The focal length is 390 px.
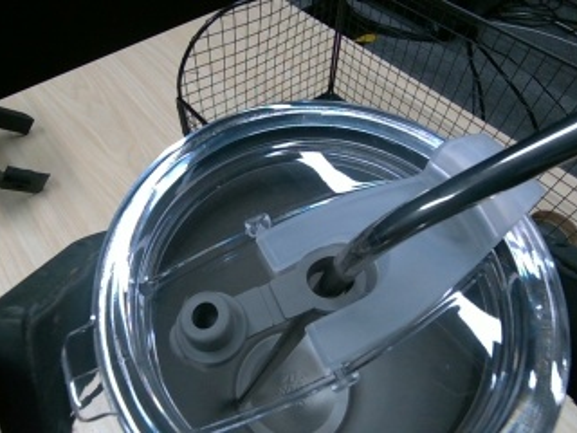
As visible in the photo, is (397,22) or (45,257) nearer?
(45,257)

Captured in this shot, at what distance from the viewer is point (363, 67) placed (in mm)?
534

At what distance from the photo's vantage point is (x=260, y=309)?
0.230 feet

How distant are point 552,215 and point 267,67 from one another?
381 mm

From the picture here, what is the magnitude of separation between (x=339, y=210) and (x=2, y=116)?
0.49 m

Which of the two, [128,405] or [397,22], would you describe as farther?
[397,22]

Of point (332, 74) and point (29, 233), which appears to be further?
point (332, 74)

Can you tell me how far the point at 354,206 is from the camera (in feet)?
0.24

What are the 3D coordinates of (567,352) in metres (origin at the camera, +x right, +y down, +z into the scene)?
(0.049, 0.024, 0.069)

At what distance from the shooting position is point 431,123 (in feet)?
1.56

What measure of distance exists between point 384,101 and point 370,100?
1.8 centimetres

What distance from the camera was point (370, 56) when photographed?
54.7 cm

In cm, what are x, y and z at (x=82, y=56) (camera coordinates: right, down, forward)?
(-62.2, -48.1, 115.8)

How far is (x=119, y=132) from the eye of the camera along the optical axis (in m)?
0.46

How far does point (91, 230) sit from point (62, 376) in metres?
0.35

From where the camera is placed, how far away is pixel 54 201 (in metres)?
0.40

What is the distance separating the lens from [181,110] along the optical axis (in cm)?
35.0
